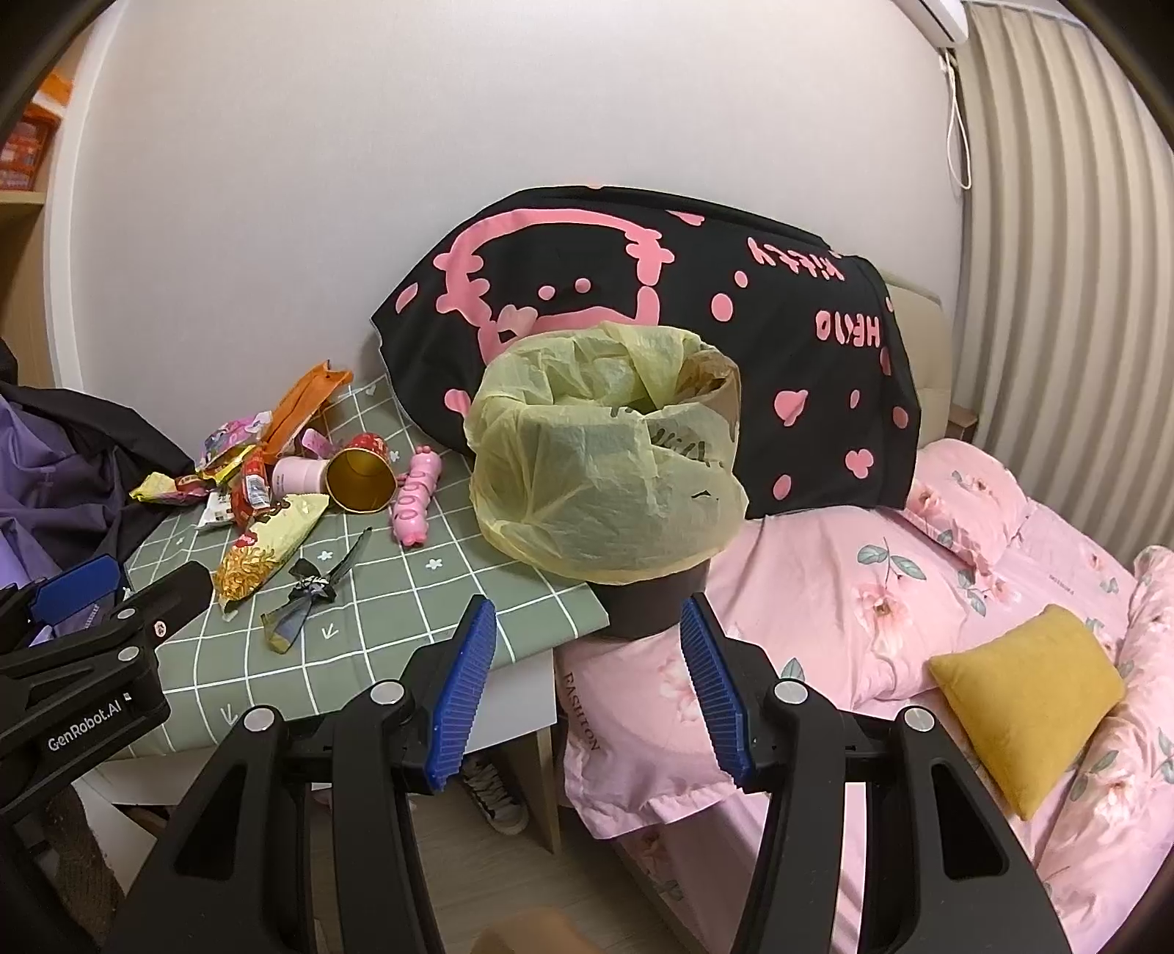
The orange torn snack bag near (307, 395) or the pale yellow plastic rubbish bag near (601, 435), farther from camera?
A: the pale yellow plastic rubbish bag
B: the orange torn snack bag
B: the orange torn snack bag

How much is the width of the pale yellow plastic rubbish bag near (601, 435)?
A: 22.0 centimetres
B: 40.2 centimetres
A: 22.0 centimetres

